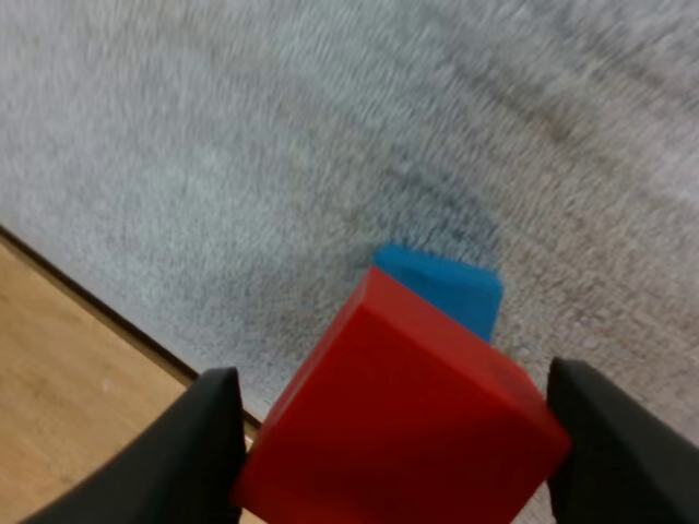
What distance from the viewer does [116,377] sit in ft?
0.83

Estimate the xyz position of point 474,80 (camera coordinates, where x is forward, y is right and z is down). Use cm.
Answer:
(21.6, 3.8, -6.2)

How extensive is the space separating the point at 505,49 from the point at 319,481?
0.520ft

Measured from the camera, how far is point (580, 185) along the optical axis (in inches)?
8.57

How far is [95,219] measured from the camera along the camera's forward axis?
248 mm

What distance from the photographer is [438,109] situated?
22.0cm

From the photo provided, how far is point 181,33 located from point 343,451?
182mm

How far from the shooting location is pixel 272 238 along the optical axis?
23.9 centimetres

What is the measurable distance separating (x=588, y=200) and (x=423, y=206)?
5.3cm

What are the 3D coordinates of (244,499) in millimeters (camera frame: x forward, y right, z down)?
(107, -18, 37)

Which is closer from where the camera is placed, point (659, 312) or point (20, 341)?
point (659, 312)

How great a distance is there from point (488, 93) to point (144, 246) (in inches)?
5.27

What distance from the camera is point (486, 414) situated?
10.5 cm

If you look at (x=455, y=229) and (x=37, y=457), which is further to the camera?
(x=37, y=457)

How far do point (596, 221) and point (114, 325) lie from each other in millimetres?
177

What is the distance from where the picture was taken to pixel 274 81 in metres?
0.23

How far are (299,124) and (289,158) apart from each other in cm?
1.2

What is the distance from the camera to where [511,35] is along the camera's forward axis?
0.695 feet

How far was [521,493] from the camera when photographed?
0.11 metres

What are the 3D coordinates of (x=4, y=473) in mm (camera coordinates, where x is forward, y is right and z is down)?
(268, -141, 81)
